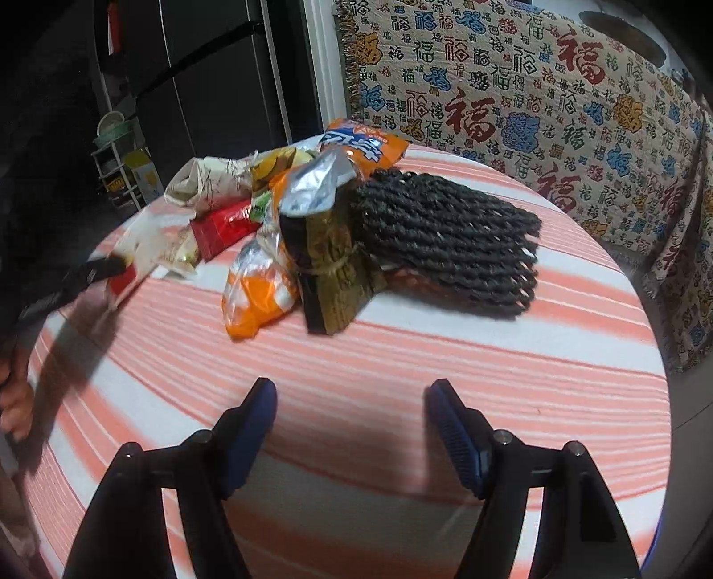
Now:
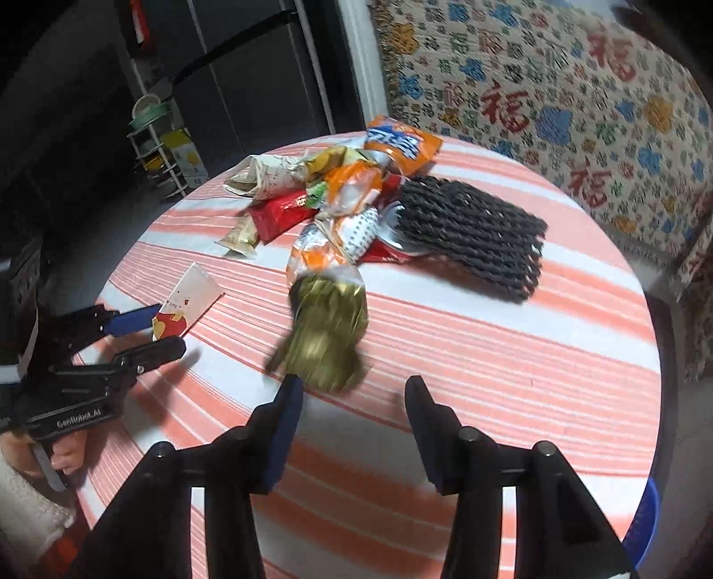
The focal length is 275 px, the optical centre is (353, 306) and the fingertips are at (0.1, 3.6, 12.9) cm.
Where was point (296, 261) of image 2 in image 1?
[233, 290]
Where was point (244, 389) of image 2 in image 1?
[169, 432]
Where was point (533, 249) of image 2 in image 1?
[526, 253]
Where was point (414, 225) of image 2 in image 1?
[378, 233]
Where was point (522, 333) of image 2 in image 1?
[521, 352]
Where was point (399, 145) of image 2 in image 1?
[359, 146]
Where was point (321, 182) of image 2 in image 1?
[267, 191]
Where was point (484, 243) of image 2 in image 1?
[467, 254]
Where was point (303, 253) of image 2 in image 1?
[242, 279]
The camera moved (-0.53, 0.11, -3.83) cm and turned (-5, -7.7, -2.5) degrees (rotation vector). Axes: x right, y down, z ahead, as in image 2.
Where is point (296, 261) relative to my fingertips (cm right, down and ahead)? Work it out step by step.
In image 1: (233, 290)
Lens distortion: too large to triangulate
Depth ≈ 18.5 cm
Right of the camera = (x - centre x) × depth / focal length = (296 - 353) × 18.5 / 275 = -3.8 cm
Down from the camera = (y - centre y) × depth / focal length = (261 - 306) × 18.5 / 275 = -3.0 cm
From the fingertips = (right, down, depth) - fingertips = (-3.8, -3.0, 18.5) - (0.1, 3.6, 12.9) = (-3.9, -6.6, 5.6) cm
Is that point where the fingertips would close? no
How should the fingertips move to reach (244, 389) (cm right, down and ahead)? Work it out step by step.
In image 1: (169, 432)
Lens distortion: too large to triangulate
Depth ≈ 16.5 cm
Right of the camera ≈ -7.2 cm
Down from the camera ≈ 5.5 cm
From the fingertips = (right, down, depth) - fingertips = (-7.2, 5.5, 16.5) - (0.1, 3.6, 12.9) = (-7.3, 1.9, 3.6) cm
Is that point where the fingertips would close? no
